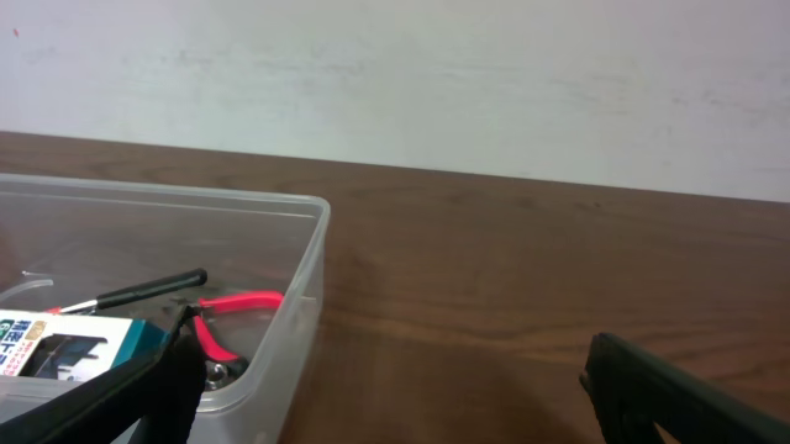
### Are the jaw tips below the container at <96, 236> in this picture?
Yes.

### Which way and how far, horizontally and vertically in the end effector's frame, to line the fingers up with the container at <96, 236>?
Move the gripper 26.4 cm left and 8.8 cm down.

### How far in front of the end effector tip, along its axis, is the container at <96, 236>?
Approx. 24.1 cm.

